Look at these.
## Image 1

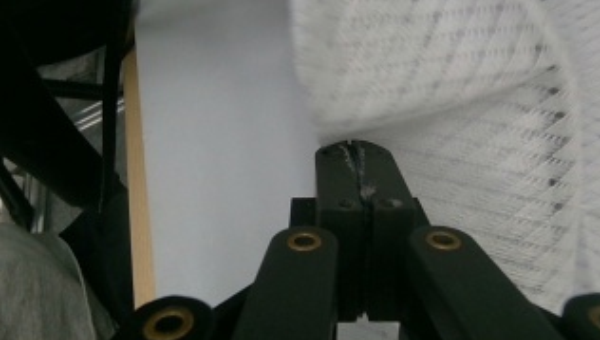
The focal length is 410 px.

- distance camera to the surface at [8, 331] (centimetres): 21.9
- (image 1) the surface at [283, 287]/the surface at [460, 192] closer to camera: surface at [283, 287]
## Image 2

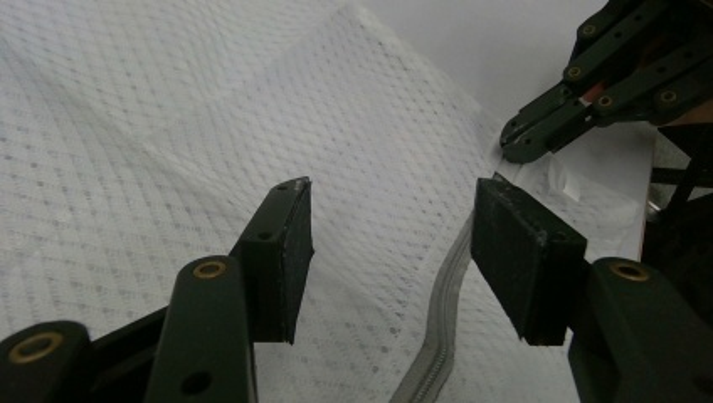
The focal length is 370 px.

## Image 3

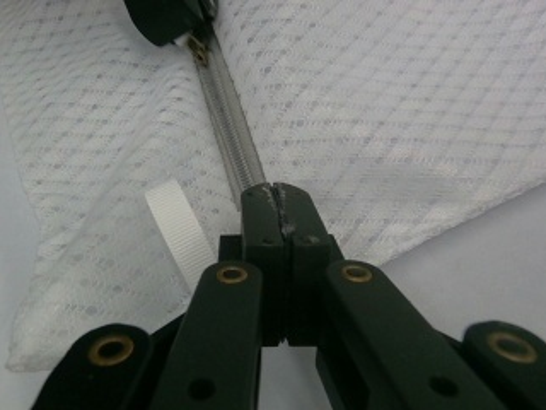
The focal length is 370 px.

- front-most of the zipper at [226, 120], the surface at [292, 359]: surface at [292, 359]
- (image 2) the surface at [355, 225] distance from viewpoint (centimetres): 15.9
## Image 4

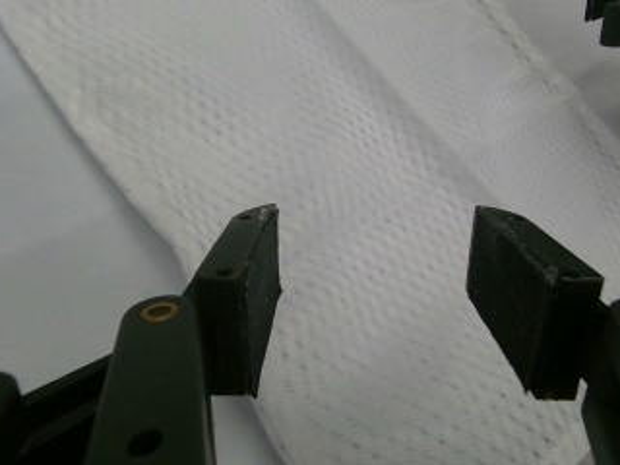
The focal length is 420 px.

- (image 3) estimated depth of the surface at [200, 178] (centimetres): 10.8
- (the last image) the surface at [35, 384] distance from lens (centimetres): 12.8
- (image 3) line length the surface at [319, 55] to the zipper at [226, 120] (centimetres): 4.7
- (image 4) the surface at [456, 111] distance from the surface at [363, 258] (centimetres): 11.3
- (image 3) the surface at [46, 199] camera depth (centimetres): 12.8
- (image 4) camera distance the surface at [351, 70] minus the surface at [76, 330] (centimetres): 8.2
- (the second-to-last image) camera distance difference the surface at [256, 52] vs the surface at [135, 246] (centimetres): 4.3
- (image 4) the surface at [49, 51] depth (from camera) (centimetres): 17.1
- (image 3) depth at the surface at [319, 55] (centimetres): 14.0
